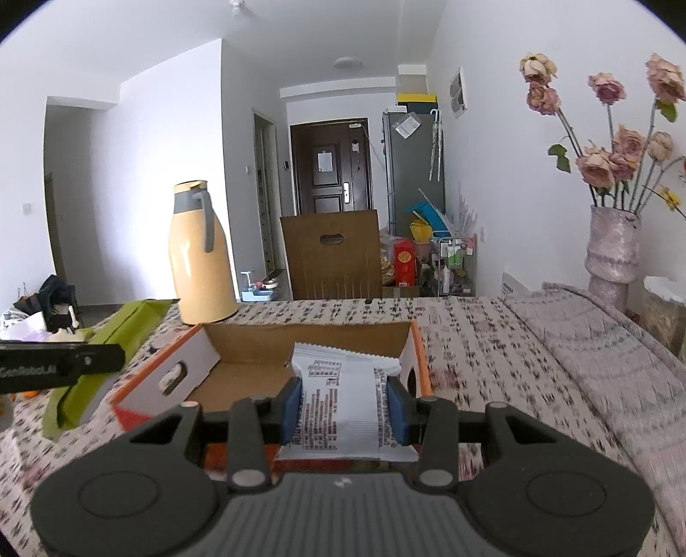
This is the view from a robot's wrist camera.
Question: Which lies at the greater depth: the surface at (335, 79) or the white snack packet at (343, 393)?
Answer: the surface at (335, 79)

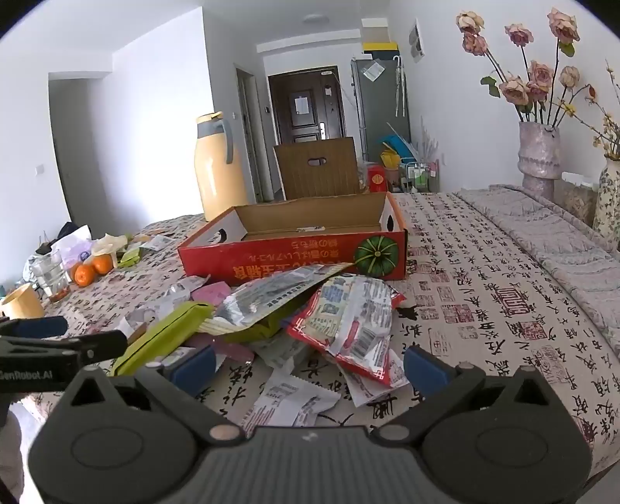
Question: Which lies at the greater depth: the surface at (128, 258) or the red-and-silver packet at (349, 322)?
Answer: the surface at (128, 258)

